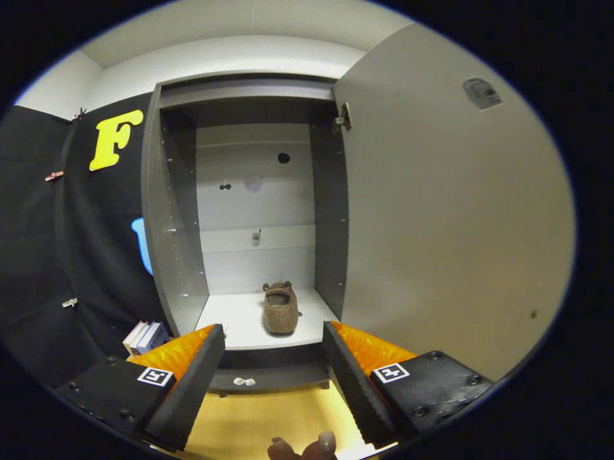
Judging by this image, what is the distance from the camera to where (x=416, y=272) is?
9.13 inches

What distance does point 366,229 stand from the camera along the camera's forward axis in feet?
1.114

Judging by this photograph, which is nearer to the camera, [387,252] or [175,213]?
[387,252]

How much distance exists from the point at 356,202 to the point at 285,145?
1.220 feet

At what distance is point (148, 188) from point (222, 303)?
16.94 inches

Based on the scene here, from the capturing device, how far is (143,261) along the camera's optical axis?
1.851 ft

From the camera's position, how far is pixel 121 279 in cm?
51.2

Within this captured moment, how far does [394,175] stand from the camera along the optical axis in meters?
0.257

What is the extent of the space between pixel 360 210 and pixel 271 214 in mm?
325

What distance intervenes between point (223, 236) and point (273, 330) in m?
0.340

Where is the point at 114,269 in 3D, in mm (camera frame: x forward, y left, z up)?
(502, 679, -157)

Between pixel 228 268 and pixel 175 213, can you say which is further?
pixel 228 268

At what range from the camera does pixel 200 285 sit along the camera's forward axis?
0.500 metres

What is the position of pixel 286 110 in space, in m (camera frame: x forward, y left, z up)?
(0.448, 0.037, 0.346)

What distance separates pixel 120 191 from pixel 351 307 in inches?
32.70

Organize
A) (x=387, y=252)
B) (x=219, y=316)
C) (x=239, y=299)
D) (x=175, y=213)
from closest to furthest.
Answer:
(x=387, y=252) → (x=175, y=213) → (x=219, y=316) → (x=239, y=299)

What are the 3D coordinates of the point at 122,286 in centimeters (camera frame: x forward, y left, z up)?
(51.1, 65.7, -23.3)

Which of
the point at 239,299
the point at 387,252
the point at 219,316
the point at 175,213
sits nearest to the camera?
the point at 387,252

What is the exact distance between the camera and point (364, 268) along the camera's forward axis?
1.138ft

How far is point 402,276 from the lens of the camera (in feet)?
0.840

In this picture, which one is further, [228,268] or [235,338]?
[228,268]

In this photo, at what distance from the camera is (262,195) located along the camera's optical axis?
600mm

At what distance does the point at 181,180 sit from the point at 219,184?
0.510ft
